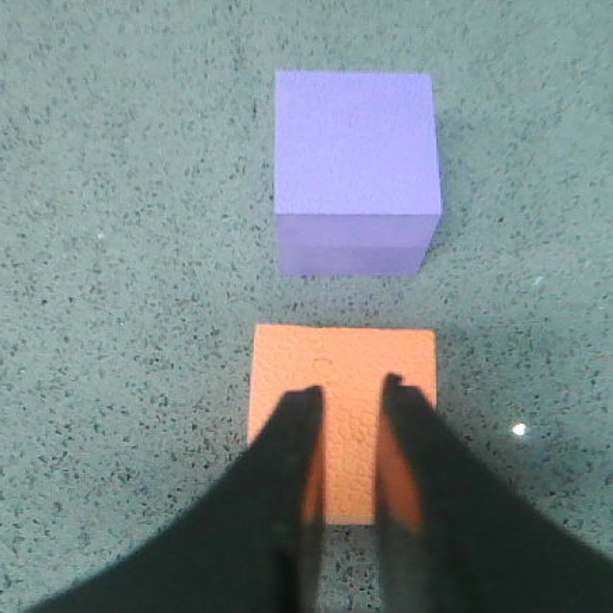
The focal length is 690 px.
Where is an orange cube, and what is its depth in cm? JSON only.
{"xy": [347, 354], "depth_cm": 22.5}
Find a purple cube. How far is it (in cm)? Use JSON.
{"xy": [356, 163], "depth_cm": 25.2}
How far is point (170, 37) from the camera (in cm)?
34.2
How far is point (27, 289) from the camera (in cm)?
29.0
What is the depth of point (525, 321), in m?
0.30
